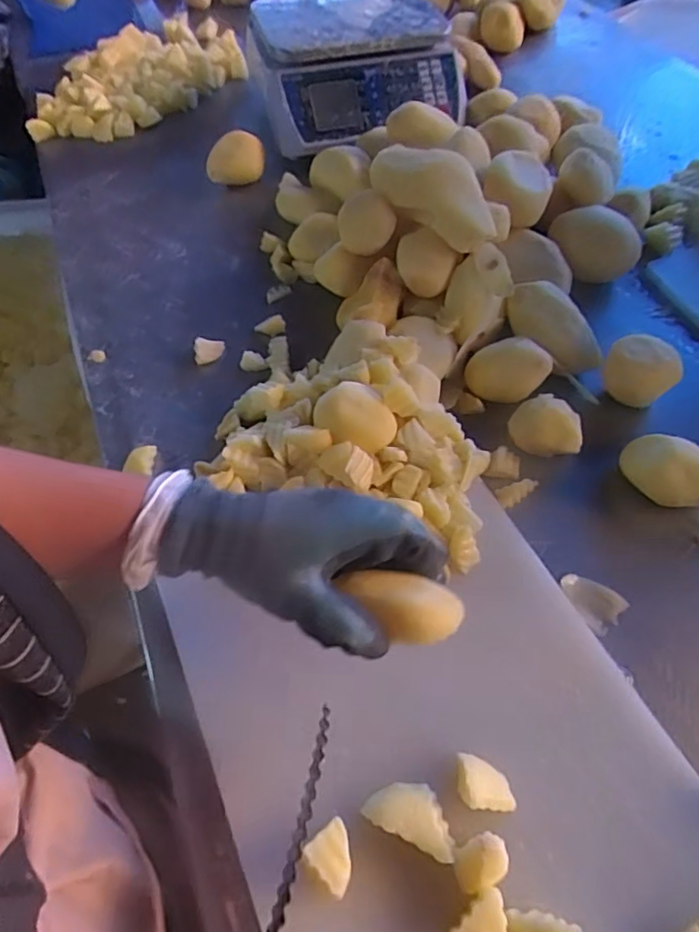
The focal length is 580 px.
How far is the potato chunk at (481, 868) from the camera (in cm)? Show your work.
Edges: (481, 833), (481, 893)
True size ≈ 3.2 cm
Apparent size = 893 − 833 = 60 px
Depth = focal length × true size / apparent size = 580 × 3.2 / 60 = 30.9 cm
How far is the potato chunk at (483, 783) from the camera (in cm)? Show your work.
Edges: (474, 755), (474, 810)
True size ≈ 3.1 cm
Apparent size = 810 − 755 = 55 px
Depth = focal length × true size / apparent size = 580 × 3.1 / 55 = 32.7 cm
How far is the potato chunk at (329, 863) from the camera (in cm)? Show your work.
Edges: (336, 816), (336, 899)
True size ≈ 4.5 cm
Apparent size = 899 − 816 = 83 px
Depth = focal length × true size / apparent size = 580 × 4.5 / 83 = 31.4 cm
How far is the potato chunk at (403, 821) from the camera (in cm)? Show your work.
Edges: (363, 806), (454, 858)
True size ≈ 5.9 cm
Apparent size = √((454 − 363)² + (858 − 806)²) = 105 px
Depth = focal length × true size / apparent size = 580 × 5.9 / 105 = 32.6 cm
